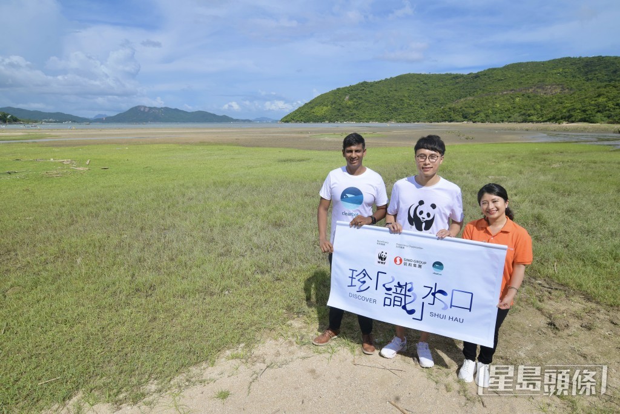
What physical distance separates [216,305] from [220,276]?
887 mm

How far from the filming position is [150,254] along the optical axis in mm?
6148

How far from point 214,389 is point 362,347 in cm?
162

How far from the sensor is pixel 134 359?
11.2 feet

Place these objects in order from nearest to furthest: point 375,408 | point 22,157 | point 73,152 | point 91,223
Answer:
point 375,408 < point 91,223 < point 22,157 < point 73,152

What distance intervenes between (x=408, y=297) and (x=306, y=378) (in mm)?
1313

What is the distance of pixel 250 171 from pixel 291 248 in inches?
386

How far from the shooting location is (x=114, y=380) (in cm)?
315

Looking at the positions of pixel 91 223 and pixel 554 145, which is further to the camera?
pixel 554 145

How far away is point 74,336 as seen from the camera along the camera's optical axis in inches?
148

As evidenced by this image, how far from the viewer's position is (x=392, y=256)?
3.25m

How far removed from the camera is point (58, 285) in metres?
5.00

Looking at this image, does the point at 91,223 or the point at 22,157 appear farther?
the point at 22,157

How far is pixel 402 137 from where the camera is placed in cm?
4456

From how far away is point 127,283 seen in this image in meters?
5.04

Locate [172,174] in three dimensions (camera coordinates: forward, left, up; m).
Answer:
(15.18, 6.48, 1.54)

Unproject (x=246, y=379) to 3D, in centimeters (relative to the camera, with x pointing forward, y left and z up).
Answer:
(322, 64, -172)

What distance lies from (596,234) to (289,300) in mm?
6616

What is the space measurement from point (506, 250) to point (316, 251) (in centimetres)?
391

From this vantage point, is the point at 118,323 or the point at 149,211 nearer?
the point at 118,323

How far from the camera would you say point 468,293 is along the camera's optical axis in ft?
9.90

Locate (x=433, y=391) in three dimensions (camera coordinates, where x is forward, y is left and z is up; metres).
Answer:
(3.06, -1.17, -1.75)

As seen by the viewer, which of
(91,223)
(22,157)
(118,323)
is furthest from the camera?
(22,157)
